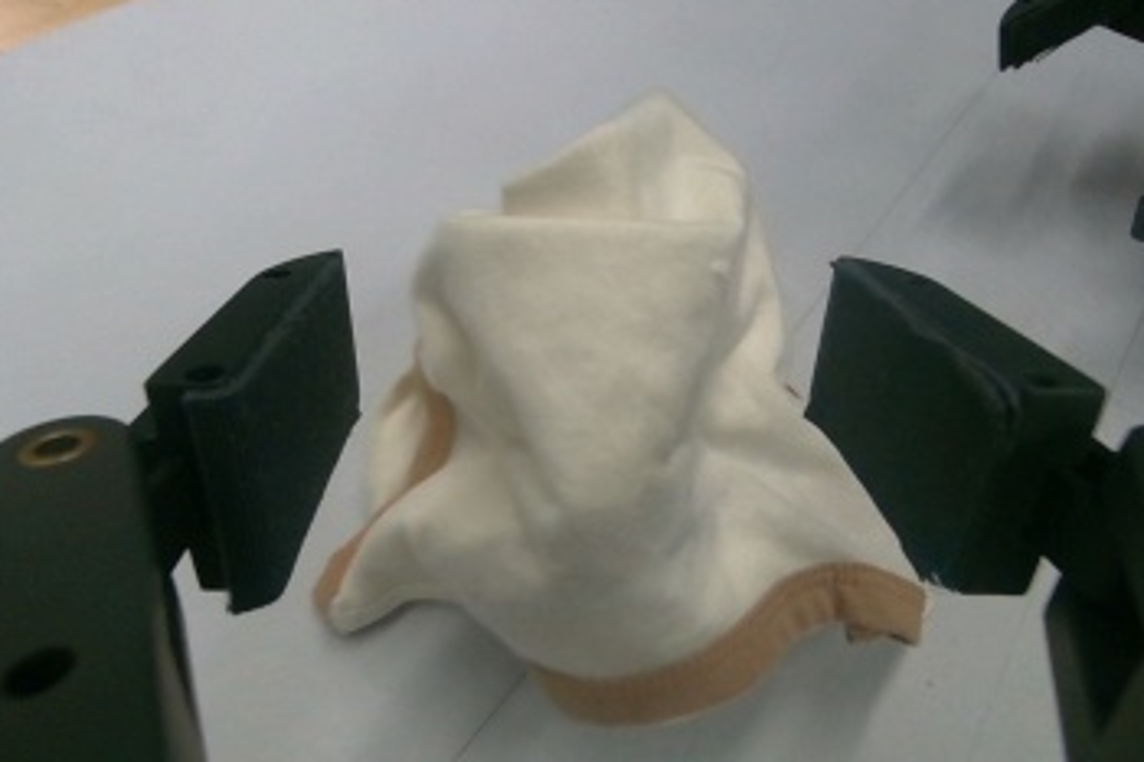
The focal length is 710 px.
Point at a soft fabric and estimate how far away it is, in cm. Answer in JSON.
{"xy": [622, 505], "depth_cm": 11.6}
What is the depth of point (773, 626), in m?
0.137
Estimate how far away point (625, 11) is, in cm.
33.5
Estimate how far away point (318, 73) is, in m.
0.282
